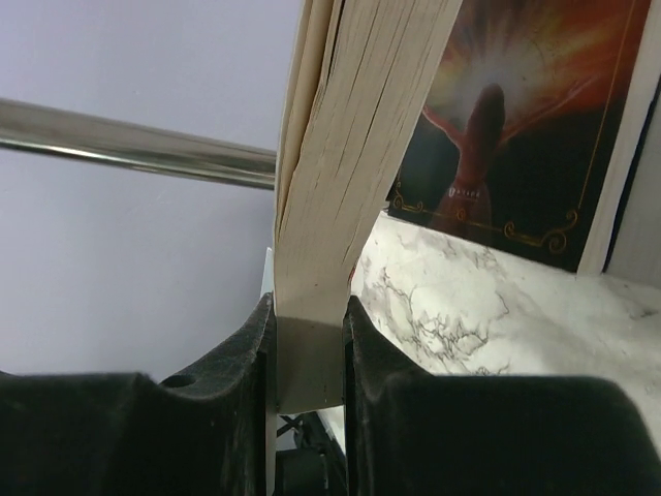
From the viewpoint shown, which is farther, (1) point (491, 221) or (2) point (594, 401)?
(1) point (491, 221)

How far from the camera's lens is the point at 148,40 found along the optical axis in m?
0.51

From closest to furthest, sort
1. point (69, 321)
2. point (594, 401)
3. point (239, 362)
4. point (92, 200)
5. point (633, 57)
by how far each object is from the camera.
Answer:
point (594, 401)
point (239, 362)
point (633, 57)
point (92, 200)
point (69, 321)

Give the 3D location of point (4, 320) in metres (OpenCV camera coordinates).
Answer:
(-0.460, 0.098, 0.558)

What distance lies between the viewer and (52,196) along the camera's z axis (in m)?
0.53

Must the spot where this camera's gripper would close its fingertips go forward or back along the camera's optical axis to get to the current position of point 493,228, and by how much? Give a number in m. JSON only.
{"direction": "forward", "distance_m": 0.038}

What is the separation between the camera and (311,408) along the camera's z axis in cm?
12.6

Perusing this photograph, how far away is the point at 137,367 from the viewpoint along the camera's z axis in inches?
25.71

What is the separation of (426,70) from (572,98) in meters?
0.09

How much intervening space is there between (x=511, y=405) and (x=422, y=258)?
0.33m

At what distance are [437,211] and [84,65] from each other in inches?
19.68

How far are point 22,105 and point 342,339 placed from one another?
0.19 metres

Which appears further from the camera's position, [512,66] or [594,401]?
[512,66]

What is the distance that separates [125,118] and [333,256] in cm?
52.9

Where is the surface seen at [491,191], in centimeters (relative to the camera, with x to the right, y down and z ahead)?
(7.4, -2.8, 19.1)

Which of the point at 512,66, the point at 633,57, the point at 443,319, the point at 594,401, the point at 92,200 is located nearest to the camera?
the point at 594,401

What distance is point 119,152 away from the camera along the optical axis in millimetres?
211

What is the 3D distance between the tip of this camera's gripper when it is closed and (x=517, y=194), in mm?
100

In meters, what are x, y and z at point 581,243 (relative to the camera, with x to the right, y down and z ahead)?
(0.092, -0.003, 0.148)

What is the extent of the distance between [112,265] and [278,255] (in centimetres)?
56.6

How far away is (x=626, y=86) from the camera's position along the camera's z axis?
136mm

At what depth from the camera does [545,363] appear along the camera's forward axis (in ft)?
0.79

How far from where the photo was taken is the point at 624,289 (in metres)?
0.20

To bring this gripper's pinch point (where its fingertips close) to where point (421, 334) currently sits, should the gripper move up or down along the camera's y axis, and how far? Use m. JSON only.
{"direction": "down", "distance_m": 0.052}

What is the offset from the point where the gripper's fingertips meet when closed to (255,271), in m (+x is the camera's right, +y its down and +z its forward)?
(-0.124, 0.014, 0.524)

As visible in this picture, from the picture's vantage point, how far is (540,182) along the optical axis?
6.52 inches

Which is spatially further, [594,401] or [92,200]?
[92,200]
